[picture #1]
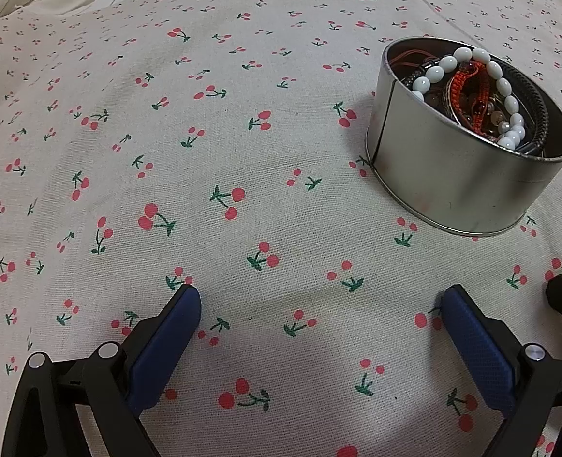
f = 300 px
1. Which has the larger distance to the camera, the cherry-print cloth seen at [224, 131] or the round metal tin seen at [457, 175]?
cherry-print cloth
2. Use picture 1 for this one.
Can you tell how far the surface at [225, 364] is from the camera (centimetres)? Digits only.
9.7
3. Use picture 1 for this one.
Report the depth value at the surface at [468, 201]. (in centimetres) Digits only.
9.9
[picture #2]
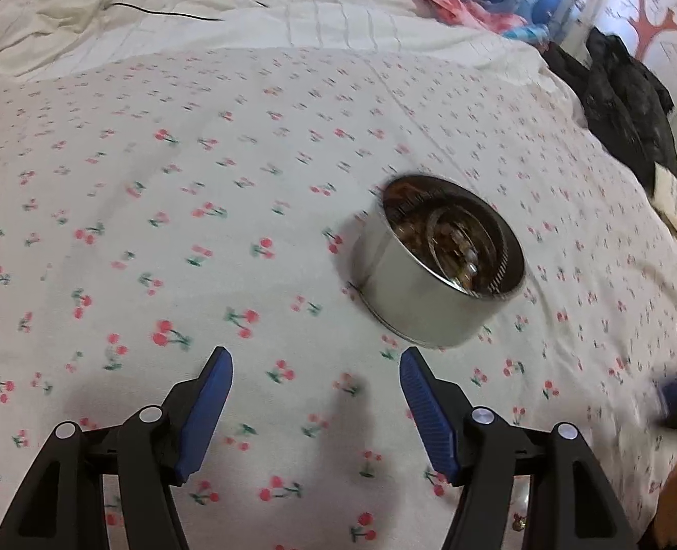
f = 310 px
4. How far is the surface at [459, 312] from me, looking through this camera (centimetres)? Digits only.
14.7
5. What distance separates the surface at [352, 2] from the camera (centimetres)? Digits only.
56.4
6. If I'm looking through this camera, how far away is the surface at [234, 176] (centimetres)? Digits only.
19.9
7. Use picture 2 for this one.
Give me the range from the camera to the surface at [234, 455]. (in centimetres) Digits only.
11.7
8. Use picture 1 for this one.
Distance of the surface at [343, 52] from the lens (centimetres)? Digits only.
17.8
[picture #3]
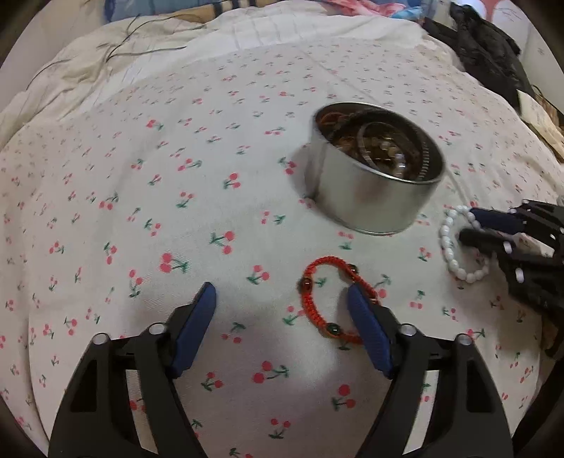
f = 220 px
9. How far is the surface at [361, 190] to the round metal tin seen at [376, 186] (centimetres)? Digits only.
0.9
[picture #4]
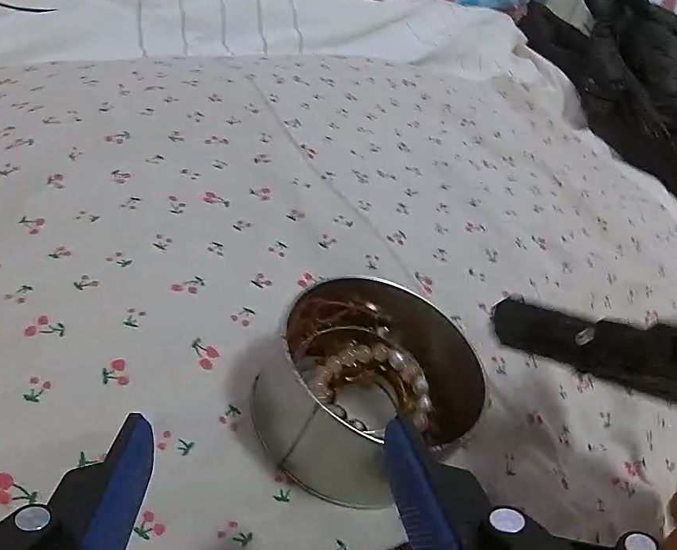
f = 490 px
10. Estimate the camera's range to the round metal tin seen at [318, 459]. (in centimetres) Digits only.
18.3
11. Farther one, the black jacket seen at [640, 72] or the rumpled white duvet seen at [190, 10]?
black jacket
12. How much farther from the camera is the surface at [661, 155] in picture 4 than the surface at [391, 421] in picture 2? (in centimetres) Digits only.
60.3
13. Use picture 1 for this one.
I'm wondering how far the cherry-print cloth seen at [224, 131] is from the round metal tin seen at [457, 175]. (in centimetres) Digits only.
10.8
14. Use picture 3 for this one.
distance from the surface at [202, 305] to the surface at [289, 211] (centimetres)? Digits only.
7.9
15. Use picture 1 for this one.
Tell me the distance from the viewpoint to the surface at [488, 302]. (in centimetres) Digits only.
9.5
